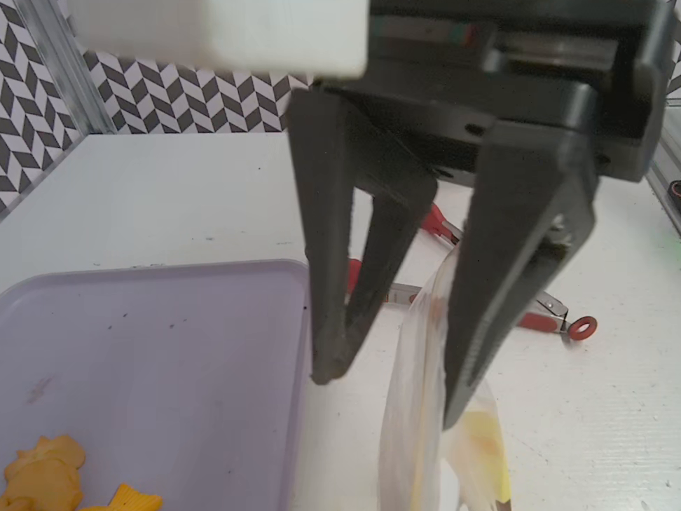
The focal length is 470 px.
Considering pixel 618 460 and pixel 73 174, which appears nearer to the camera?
pixel 618 460

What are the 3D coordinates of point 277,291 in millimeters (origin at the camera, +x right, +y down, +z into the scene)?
(-51, 31, 408)

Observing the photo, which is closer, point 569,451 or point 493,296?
point 493,296

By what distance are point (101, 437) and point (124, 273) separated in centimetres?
14.9

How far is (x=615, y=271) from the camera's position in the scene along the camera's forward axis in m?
0.388

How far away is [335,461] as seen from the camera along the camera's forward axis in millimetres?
293

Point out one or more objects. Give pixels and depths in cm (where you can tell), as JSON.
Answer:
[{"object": "clear resealable bag", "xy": [413, 465]}, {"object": "lavender tray", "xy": [157, 356], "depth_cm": 37.1}]

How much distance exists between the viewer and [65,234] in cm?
50.3

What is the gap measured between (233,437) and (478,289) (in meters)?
0.245

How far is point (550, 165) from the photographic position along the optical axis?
106 mm

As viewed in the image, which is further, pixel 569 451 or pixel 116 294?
pixel 116 294

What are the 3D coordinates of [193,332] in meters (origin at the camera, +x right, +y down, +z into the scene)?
(-0.114, 0.059, 0.384)

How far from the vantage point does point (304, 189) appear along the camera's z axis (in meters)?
0.141

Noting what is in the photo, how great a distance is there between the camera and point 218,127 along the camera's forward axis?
71.4 cm

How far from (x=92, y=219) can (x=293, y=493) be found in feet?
1.201

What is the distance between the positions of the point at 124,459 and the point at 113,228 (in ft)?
0.839

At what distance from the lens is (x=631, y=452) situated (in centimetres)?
27.4

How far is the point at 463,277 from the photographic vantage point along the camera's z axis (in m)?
0.120
